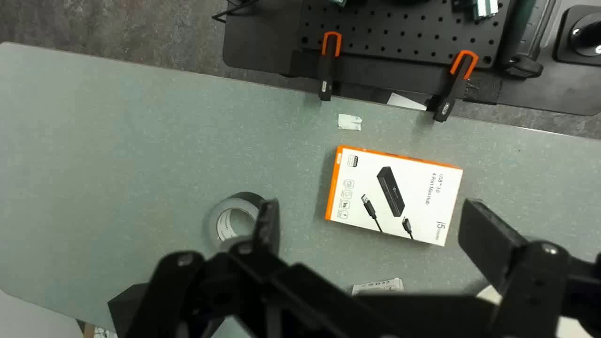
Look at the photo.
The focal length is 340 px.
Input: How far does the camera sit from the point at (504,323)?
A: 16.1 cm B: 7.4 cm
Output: B
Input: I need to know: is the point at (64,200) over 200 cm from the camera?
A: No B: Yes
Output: A
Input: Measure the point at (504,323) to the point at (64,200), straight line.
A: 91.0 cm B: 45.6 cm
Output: A
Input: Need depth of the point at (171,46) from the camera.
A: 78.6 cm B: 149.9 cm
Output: B
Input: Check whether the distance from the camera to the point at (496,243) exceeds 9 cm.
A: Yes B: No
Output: A
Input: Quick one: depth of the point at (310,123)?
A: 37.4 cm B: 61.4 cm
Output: B
